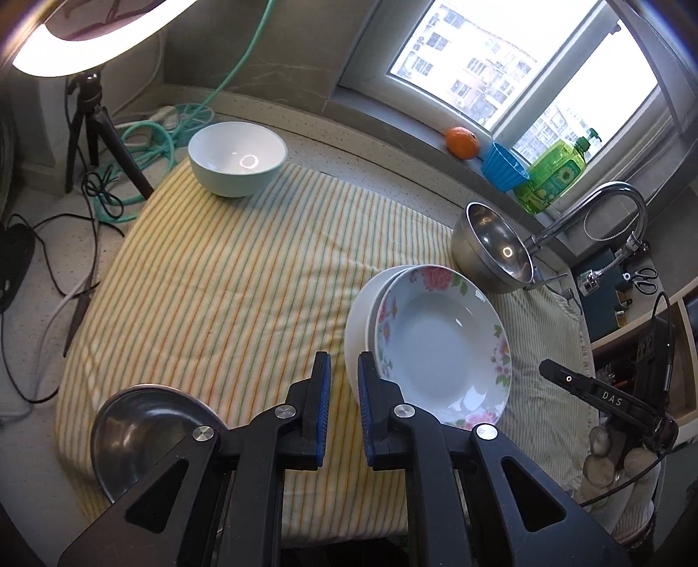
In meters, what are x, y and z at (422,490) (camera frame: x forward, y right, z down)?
(0.046, 0.018, 0.045)

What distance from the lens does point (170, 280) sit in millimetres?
213

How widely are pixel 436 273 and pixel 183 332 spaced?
0.249 metres

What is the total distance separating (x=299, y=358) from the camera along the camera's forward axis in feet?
0.754

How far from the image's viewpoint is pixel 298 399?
0.087 metres

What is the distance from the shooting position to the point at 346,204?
0.345m

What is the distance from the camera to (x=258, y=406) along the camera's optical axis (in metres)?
0.198

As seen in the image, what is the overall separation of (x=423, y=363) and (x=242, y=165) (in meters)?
0.292

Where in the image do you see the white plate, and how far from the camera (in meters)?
(360, 323), 0.224 meters

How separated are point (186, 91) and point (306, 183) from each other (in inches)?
14.15

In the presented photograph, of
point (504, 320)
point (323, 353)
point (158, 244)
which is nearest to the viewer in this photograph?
point (323, 353)

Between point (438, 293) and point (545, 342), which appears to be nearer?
point (438, 293)

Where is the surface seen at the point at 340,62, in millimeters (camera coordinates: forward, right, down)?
(324, -5, -374)

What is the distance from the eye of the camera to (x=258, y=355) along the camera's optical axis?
0.715ft

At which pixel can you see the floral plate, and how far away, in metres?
(441, 345), 0.265 metres

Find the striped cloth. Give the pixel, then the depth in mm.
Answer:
(227, 284), 234 mm

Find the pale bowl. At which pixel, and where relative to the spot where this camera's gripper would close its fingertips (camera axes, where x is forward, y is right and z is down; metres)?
(238, 159), offset (0.140, -0.123, -0.187)

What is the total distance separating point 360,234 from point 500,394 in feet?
0.813

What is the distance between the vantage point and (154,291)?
0.202 meters

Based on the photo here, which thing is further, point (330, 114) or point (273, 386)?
point (330, 114)

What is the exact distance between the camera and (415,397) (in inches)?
8.83
